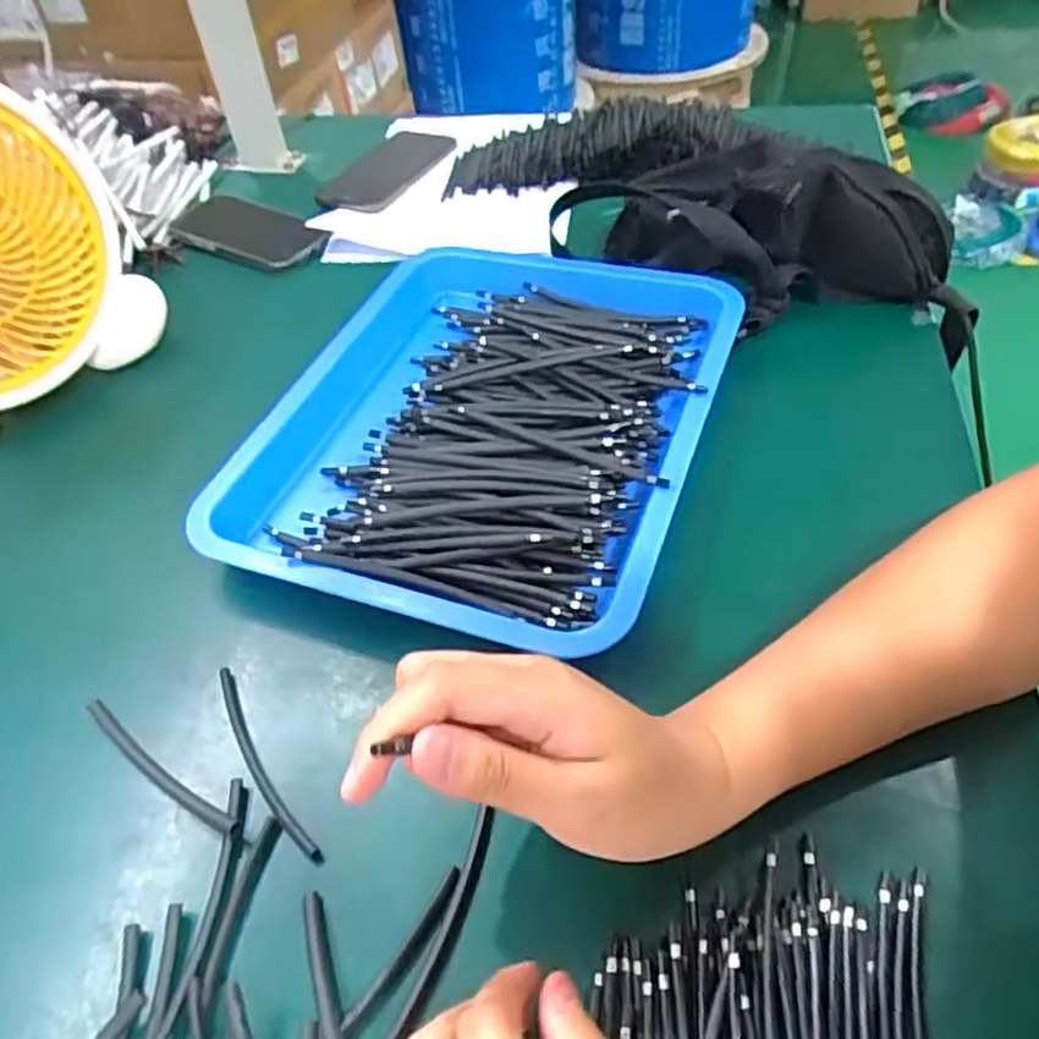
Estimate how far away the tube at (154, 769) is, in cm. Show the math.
Endpoints: (86, 708), (232, 831)
Physical size ≈ 9.1 cm
Size in the image = sqrt((232 - 86)^2 + (831 - 708)^2) = 191 px
Focal length ≈ 790 px
Distance from the camera = focal length * physical size / size in the image = 790 * 9.1 / 191 = 37.6 cm
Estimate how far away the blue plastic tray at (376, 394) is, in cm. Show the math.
Endpoints: (203, 487), (639, 614)
Physical size ≈ 29.3 cm
Size in the image = sqrt((639 - 203)^2 + (614 - 487)^2) = 454 px
Distance from the camera = focal length * physical size / size in the image = 790 * 29.3 / 454 = 51.0 cm
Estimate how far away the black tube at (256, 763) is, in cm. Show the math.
Endpoints: (221, 668), (318, 865)
Physical size ≈ 10.4 cm
Size in the image = sqrt((318 - 221)^2 + (865 - 668)^2) = 220 px
Distance from the camera = focal length * physical size / size in the image = 790 * 10.4 / 220 = 37.3 cm
